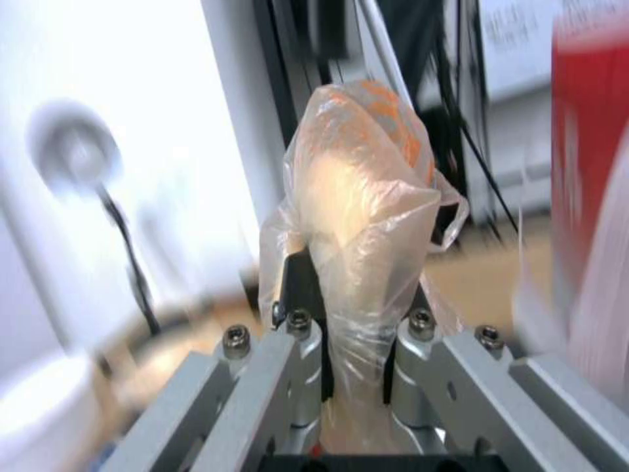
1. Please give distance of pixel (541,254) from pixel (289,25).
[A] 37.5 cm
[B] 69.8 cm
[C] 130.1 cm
B
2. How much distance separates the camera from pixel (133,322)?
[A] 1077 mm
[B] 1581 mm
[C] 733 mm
A
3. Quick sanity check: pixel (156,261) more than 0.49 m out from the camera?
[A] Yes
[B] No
A
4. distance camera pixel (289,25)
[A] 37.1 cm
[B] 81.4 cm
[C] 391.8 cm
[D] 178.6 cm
B
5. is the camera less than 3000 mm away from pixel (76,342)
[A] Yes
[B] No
A
